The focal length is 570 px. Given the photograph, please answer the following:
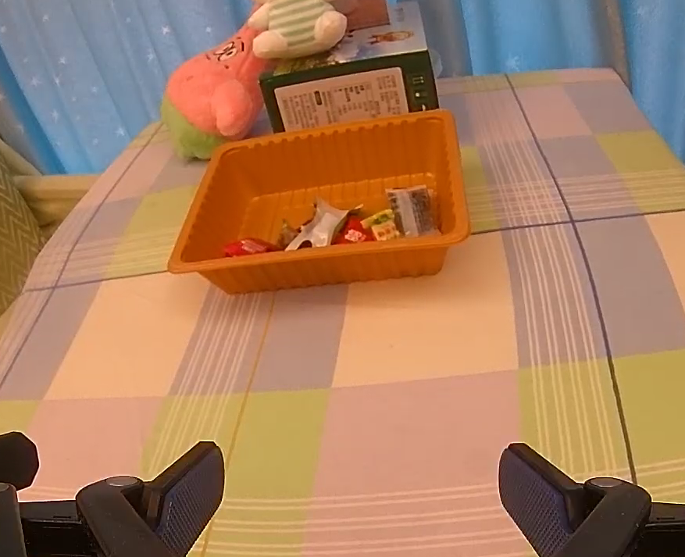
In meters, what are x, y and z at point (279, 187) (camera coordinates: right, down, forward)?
(-0.075, -0.107, 0.684)

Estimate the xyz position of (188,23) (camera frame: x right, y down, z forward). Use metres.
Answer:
(-0.306, -0.508, 1.058)

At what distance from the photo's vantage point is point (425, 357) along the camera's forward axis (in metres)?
0.47

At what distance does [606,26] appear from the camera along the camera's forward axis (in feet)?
2.54

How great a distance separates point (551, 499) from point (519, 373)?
1.154ft

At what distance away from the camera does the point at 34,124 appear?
1466mm

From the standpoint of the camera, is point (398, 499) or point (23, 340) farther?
point (23, 340)

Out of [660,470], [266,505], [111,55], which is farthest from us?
[111,55]

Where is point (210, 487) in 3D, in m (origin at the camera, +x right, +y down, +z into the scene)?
(-0.028, 0.043, 0.115)

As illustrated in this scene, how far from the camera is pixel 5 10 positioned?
1211mm

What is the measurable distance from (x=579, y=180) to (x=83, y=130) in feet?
4.28

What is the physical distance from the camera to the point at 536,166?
0.64 m

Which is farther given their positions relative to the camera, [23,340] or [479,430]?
[23,340]

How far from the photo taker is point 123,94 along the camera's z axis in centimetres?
131.3

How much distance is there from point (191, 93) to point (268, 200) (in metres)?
0.22

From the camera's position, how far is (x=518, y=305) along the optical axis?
19.10 inches

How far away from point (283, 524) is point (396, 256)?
0.25m

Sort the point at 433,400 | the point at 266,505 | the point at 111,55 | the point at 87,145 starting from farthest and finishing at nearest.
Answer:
the point at 87,145
the point at 111,55
the point at 433,400
the point at 266,505

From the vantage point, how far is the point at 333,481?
0.40 meters

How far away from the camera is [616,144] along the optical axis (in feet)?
2.10

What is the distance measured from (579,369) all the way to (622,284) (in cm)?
10.6

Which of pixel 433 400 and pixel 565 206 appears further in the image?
pixel 565 206

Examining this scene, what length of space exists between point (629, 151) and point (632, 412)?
37.2 centimetres
